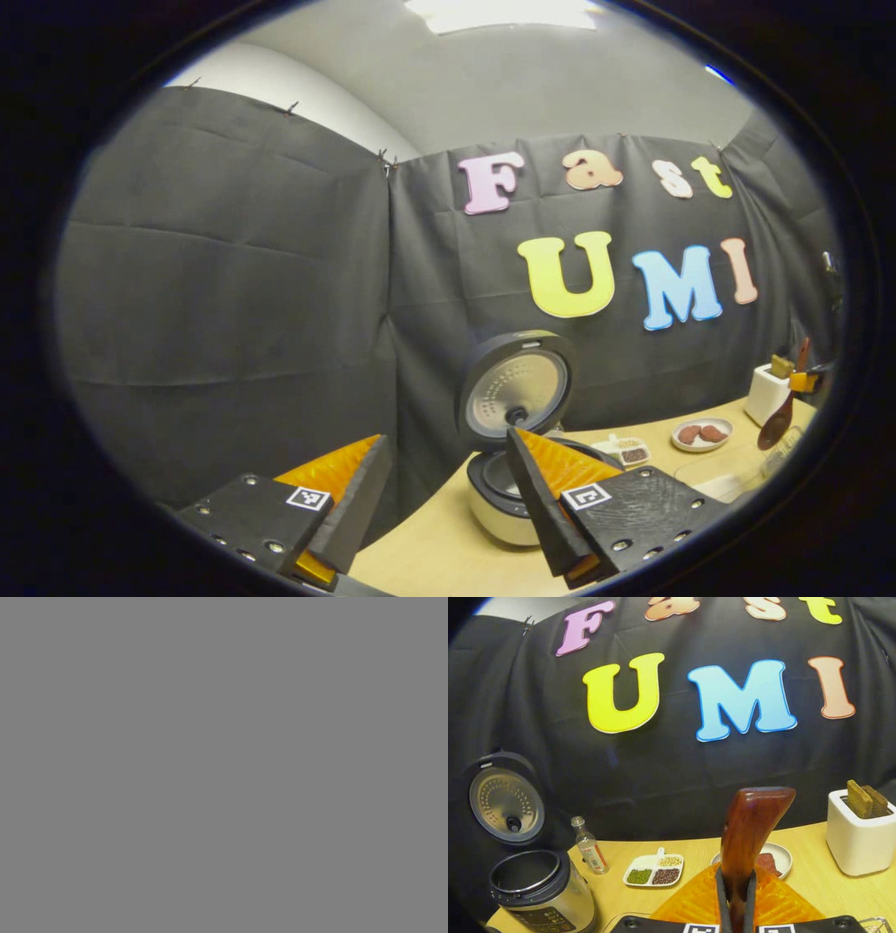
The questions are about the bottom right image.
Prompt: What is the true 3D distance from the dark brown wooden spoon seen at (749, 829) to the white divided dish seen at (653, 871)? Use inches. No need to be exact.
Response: 21 inches

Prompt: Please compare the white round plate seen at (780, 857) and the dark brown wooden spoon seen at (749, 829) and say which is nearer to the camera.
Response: the dark brown wooden spoon

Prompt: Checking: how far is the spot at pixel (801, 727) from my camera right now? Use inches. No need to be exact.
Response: 27 inches

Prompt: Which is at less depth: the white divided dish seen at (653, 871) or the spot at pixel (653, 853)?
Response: the white divided dish seen at (653, 871)

